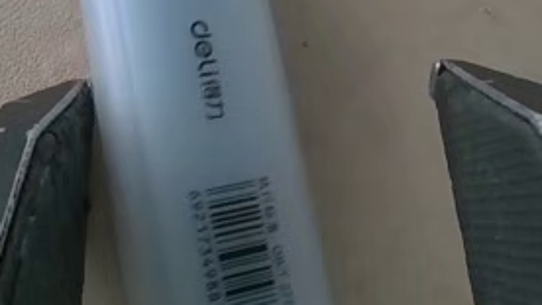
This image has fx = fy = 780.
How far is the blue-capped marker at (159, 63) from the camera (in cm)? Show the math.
True size ≈ 2.4 cm
Endpoints: (94, 74), (278, 44)
Size in pixels = √((278 − 94)² + (74 − 44)²) = 186 px
Distance from the camera = focal length × true size ÷ size in pixels = 780 × 2.4 ÷ 186 = 10.1 cm
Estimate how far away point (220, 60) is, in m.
0.098
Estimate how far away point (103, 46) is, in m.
0.097
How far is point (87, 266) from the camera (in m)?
0.100
